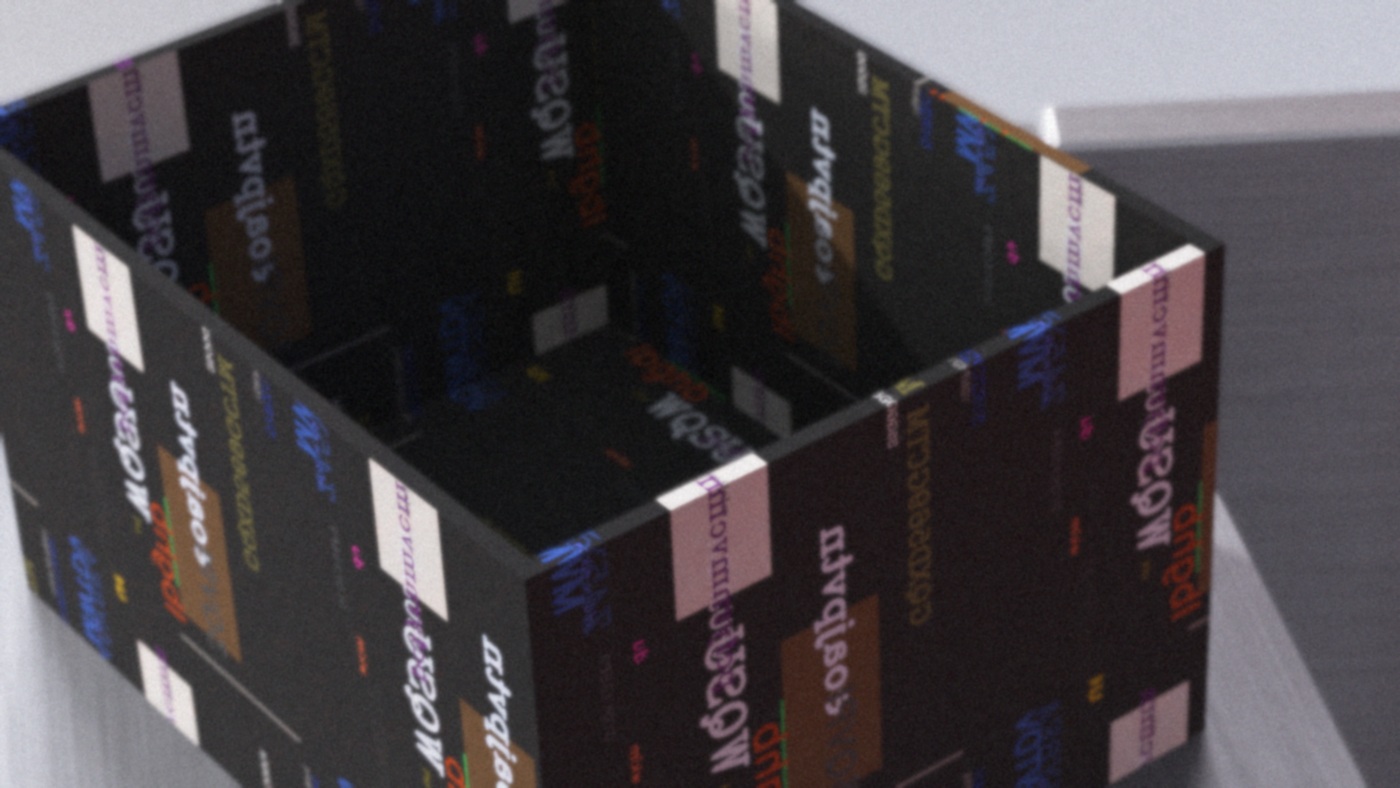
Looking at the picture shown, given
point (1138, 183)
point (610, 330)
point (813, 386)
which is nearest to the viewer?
point (813, 386)

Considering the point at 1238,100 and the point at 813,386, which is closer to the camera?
the point at 813,386

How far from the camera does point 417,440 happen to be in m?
0.554

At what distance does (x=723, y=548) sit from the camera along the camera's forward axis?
0.423m

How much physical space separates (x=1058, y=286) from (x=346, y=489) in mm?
101

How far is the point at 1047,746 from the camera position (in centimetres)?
47.6

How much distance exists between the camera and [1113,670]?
1.569ft

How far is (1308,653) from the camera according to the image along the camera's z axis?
682 mm

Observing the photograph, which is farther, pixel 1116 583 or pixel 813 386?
pixel 813 386

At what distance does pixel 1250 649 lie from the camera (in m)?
0.510

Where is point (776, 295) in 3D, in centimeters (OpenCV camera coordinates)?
(1.1, -1.4, 53.7)

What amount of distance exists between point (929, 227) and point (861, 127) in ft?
0.054

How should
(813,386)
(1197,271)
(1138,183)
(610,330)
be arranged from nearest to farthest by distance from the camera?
(1197,271) < (813,386) < (610,330) < (1138,183)

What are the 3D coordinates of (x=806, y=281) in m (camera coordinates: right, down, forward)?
(0.015, -0.016, 0.529)

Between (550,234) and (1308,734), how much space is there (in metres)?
0.139

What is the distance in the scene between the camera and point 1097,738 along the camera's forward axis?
18.99 inches

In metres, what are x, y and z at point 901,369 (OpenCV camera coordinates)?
(0.027, -0.003, 0.518)

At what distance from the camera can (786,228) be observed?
52.9 cm

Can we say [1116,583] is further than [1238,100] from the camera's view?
No

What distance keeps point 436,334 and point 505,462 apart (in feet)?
0.076

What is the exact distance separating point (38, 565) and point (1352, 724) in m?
0.269

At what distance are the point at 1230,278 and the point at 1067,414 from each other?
0.635ft

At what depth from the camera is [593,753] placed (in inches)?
16.69
